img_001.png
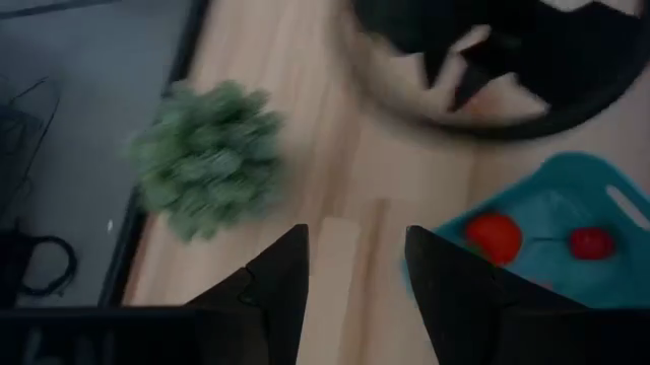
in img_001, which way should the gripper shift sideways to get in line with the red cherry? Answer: right
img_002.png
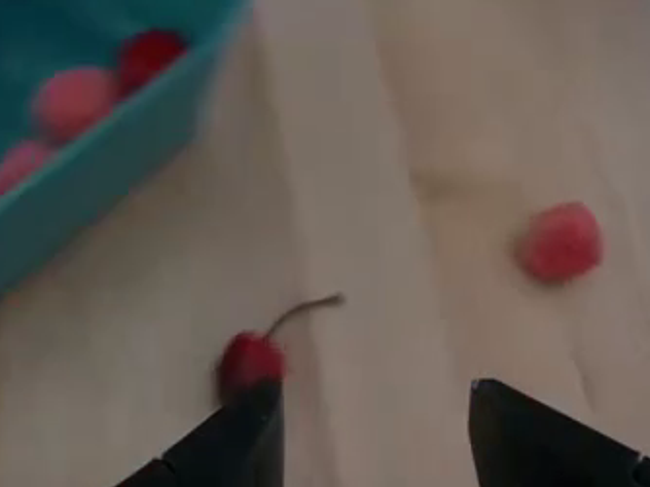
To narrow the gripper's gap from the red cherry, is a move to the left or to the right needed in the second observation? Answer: left
